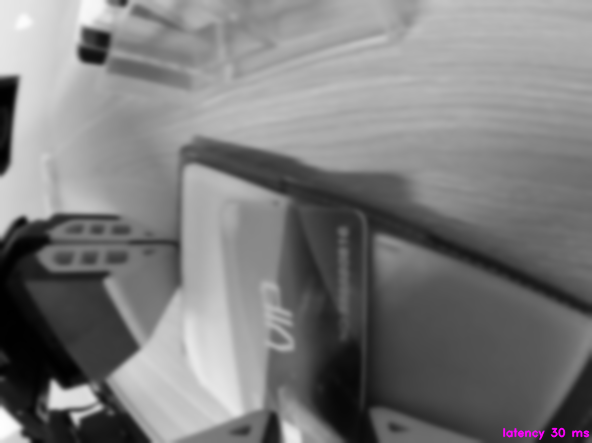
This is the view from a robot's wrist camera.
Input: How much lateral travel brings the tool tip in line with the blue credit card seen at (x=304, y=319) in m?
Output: 0.005 to the left
